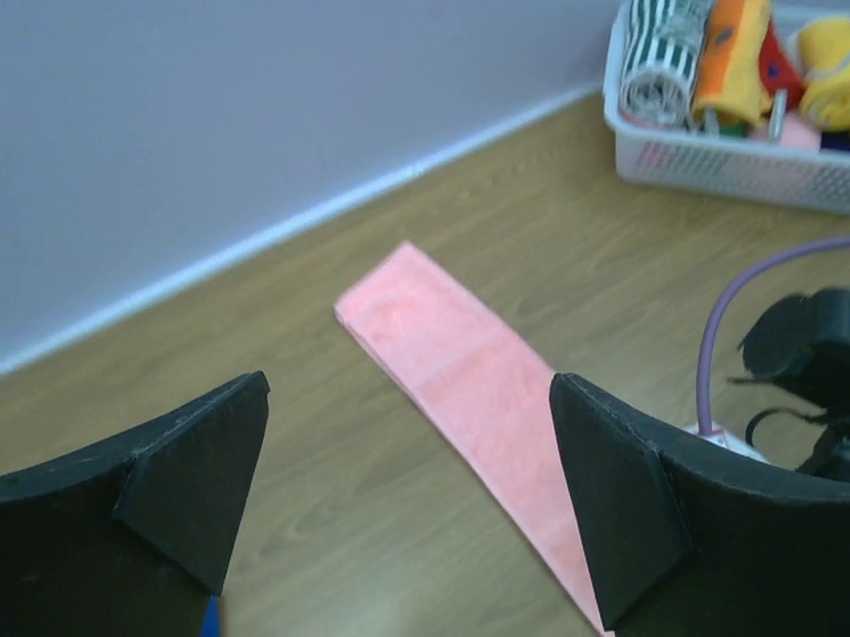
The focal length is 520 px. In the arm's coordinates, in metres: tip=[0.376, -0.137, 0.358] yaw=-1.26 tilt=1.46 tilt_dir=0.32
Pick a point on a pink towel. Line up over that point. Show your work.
Pink towel: pixel (473, 377)
Where the gripper would land: (445, 562)
Offset right in the image ~ 0.031 m
Offset up in the image ~ 0.170 m
Image right, in the arm's axes = (cos(yaw), sin(yaw)) = (cos(-1.26), sin(-1.26)) = (0.306, -0.952)
Image up, in the arm's axes = (-sin(yaw), cos(yaw)) = (0.952, 0.306)
Move = offset right * image right + offset up * image up = 0.031 * (0.306, -0.952) + 0.170 * (0.952, 0.306) = (0.171, 0.023) m
New position = tip + move = (0.376, -0.137) + (0.171, 0.023) = (0.547, -0.114) m
Distance to move = sqrt(0.171**2 + 0.023**2) = 0.173 m
Already lined up (within 0.02 m)? 0.173 >= 0.02, so no
